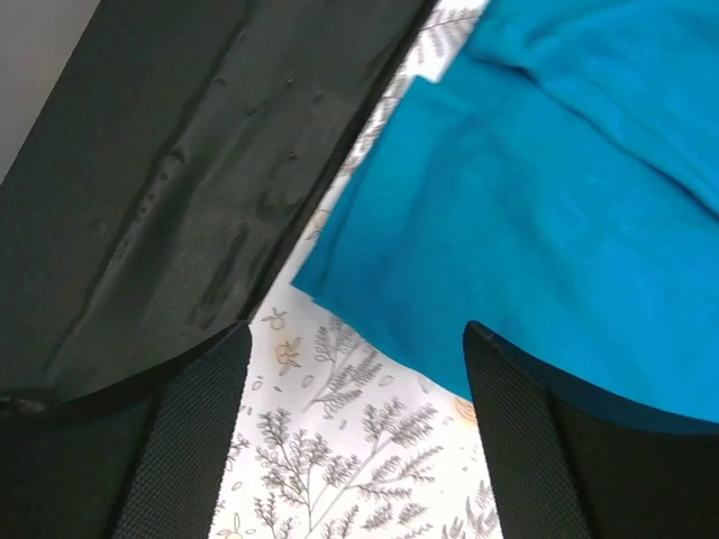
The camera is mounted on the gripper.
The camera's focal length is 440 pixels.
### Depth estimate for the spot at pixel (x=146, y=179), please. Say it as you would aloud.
Eight inches.

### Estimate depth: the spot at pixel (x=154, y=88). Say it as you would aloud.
Eight inches.

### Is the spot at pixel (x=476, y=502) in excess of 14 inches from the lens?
No.

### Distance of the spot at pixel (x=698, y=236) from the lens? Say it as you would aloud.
Eight inches.

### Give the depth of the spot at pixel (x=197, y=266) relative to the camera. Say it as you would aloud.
Eight inches.

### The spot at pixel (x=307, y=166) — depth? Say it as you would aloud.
Eight inches.

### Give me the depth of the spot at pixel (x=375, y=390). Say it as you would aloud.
Eight inches.

